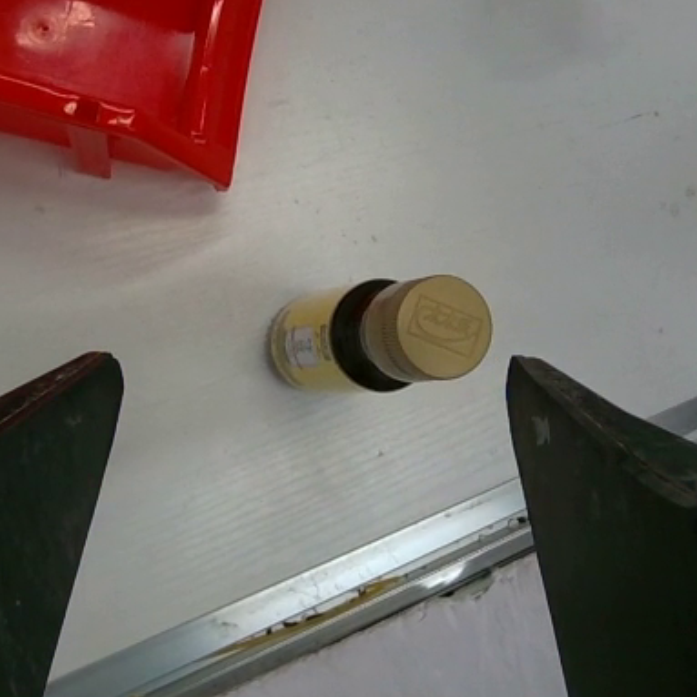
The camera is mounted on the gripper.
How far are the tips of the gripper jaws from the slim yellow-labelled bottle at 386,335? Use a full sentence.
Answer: The gap between the jaw tips and the slim yellow-labelled bottle at 386,335 is about 1.8 in.
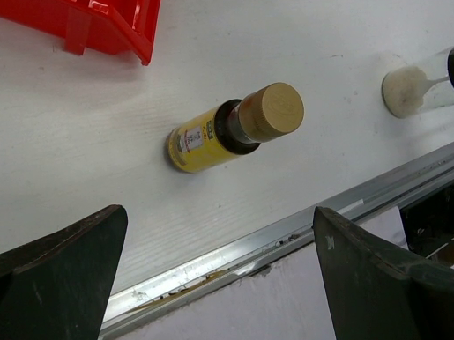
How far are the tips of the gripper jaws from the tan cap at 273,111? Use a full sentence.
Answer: The gap between the jaw tips and the tan cap at 273,111 is about 2.6 in.
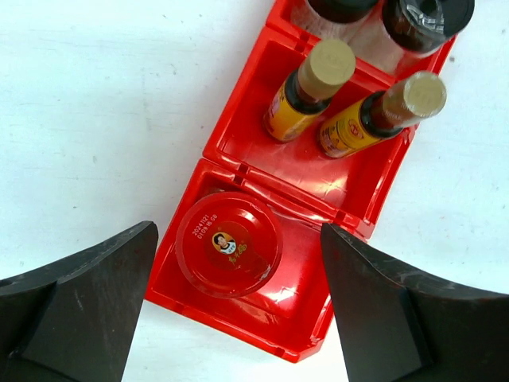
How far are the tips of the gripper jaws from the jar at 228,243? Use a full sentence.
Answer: The gap between the jaw tips and the jar at 228,243 is about 1.7 in.
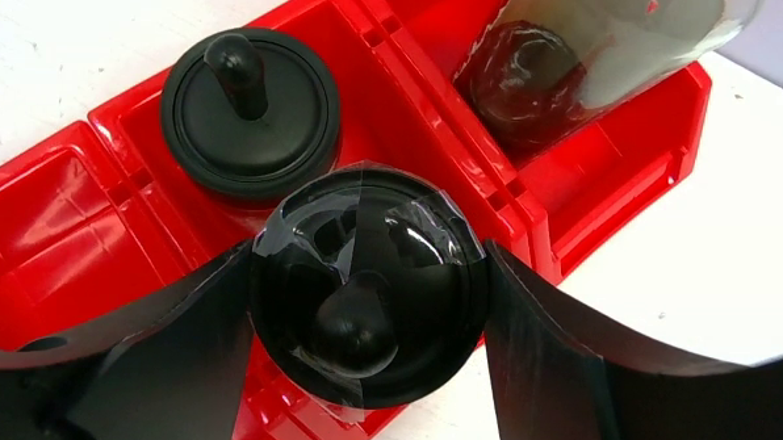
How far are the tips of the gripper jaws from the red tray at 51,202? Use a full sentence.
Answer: The gap between the jaw tips and the red tray at 51,202 is about 6.2 in.
